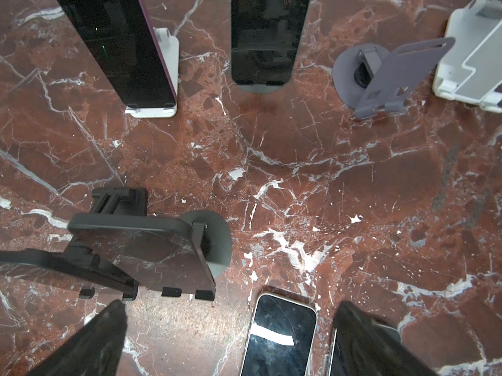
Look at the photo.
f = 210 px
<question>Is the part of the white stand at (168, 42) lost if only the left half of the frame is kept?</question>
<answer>No.</answer>
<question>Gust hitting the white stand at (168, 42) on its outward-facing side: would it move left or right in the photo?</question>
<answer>Right.</answer>
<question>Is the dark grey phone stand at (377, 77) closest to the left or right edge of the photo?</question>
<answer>Right.</answer>
